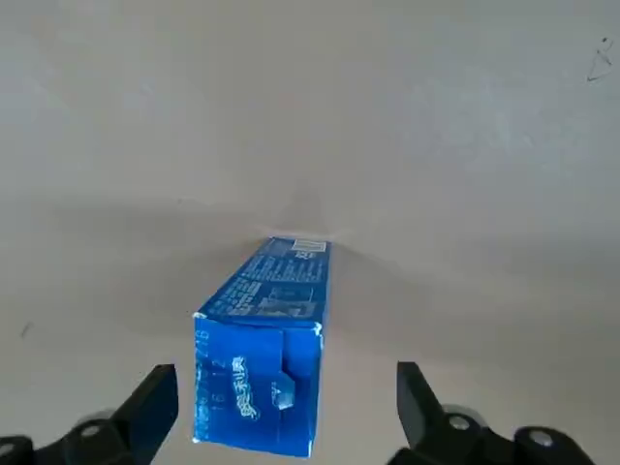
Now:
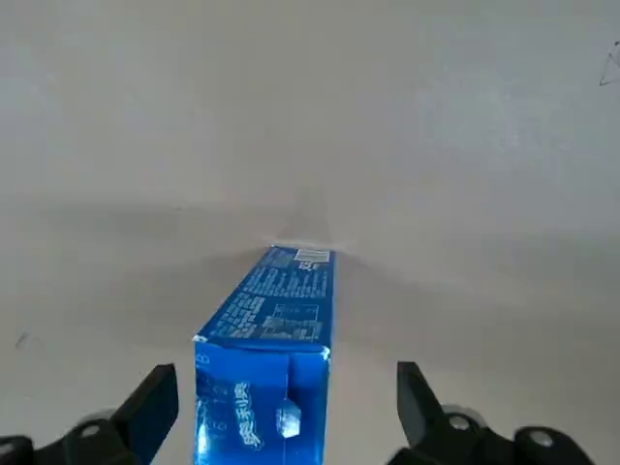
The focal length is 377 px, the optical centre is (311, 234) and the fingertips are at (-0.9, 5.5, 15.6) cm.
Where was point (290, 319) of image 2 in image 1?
[285, 300]
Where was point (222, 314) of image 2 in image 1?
[221, 295]
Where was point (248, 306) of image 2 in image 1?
[245, 289]
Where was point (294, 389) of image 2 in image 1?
[288, 363]
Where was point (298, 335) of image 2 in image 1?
[292, 313]
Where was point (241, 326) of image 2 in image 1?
[239, 306]
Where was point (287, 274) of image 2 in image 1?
[283, 262]
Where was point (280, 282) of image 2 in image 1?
[277, 269]
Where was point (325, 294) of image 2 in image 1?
[319, 278]
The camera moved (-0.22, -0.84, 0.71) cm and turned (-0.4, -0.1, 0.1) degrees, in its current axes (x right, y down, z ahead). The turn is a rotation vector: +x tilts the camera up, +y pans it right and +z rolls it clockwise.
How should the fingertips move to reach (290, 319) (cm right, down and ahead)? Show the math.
Match in image 1: (285, 300)
Lens distortion: small
Without the rotation = (285, 300) rotated by (0.4, 0.1, -0.1) degrees = (286, 297)
Disparity in y = 297 - 319 = -22 px
Pixels from centre = 297 - 234 = 63 px
Depth = (focal length * move down - pixels from centre * move ahead) / disparity = (377 * (-0.84) - 63 * 0.71) / (-22) = (-316.68 - 44.73) / (-22) = -361.41 / (-22) = 16.4 cm
Right of the camera = (x - centre x) * depth / focal length = (290 - 311) * 16.4 / 377 = -0.9 cm
Down from the camera = (y - centre y) * depth / focal length = (319 - 234) * 16.4 / 377 = 3.7 cm
Offset = (right, down, depth) - fingertips = (-0.9, 3.7, 16.4) - (-0.9, 5.5, 15.6) = (0.0, -1.8, 0.8) cm
Is that point where the fingertips would close? maybe
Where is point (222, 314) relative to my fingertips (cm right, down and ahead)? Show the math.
Match in image 1: (221, 295)
Lens distortion: small
Without the rotation = (221, 295) rotated by (0.4, 0.1, -0.1) degrees = (222, 292)
Disparity in y = 292 - 314 = -22 px
Pixels from centre = 292 - 234 = 58 px
Depth = (focal length * move down - pixels from centre * move ahead) / disparity = (377 * (-0.84) - 58 * 0.71) / (-22) = (-316.68 - 41.18) / (-22) = -357.86 / (-22) = 16.3 cm
Right of the camera = (x - centre x) * depth / focal length = (222 - 311) * 16.3 / 377 = -3.8 cm
Down from the camera = (y - centre y) * depth / focal length = (314 - 234) * 16.3 / 377 = 3.5 cm
Offset = (right, down, depth) - fingertips = (-3.8, 3.5, 16.3) - (-0.9, 5.5, 15.6) = (-2.9, -2.0, 0.7) cm
Is that point where the fingertips would close? no
